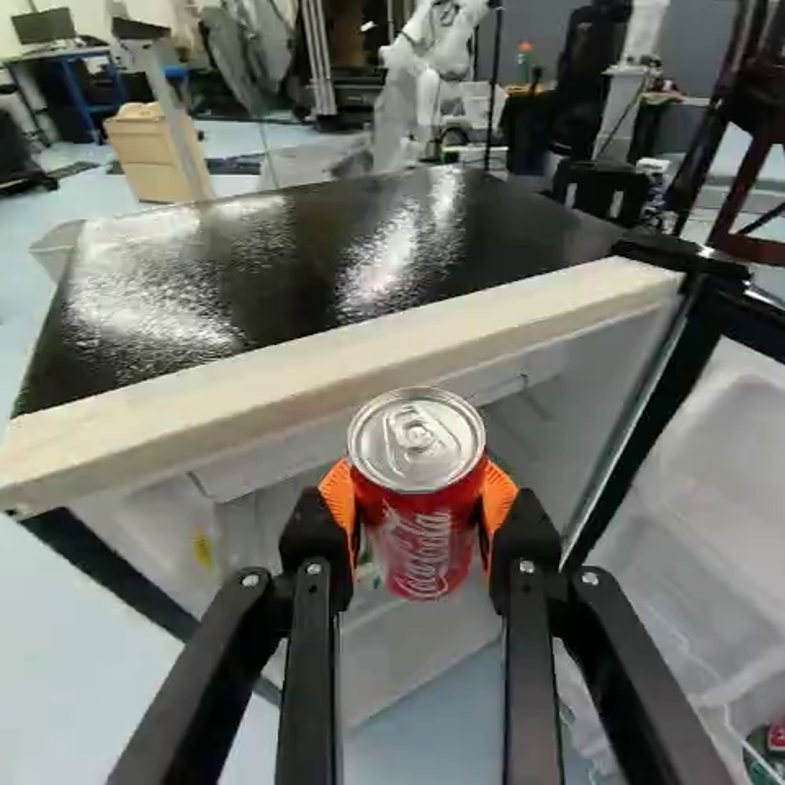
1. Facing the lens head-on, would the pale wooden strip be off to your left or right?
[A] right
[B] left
A
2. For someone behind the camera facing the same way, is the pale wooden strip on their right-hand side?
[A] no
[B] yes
A
